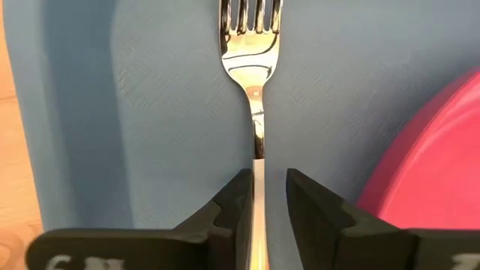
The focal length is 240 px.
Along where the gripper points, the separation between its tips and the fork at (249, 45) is 0.7 centimetres.
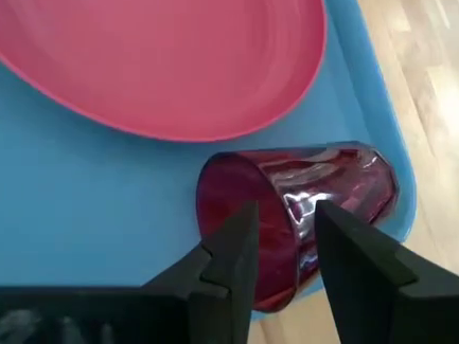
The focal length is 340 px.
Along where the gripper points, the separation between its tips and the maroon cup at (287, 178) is 7.1 centimetres.
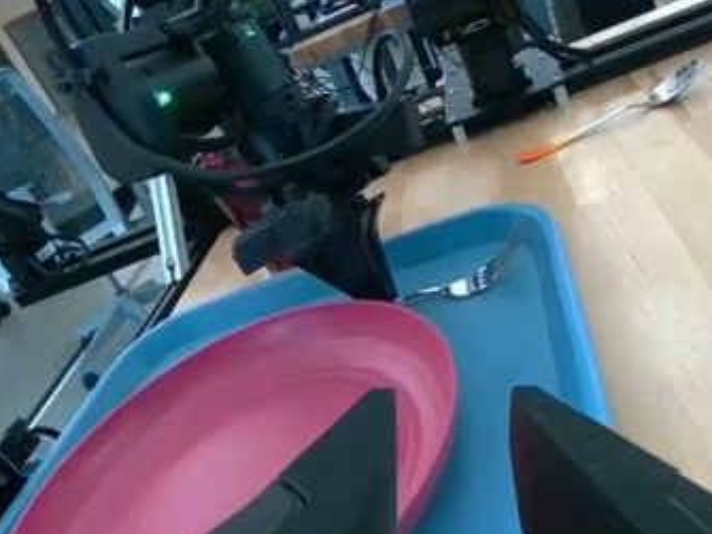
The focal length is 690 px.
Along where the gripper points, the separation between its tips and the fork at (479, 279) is 33.7 centimetres.
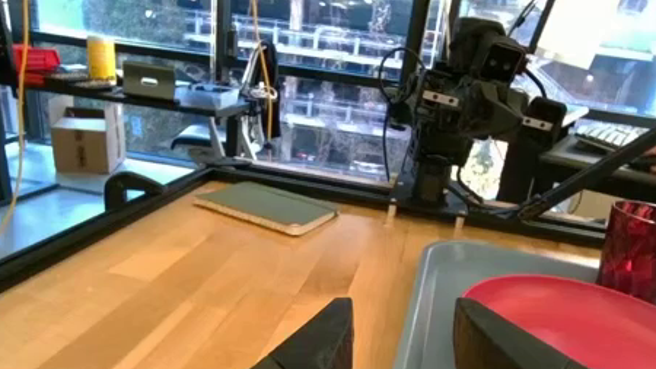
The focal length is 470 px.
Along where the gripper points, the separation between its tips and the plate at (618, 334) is 29.2 centimetres.
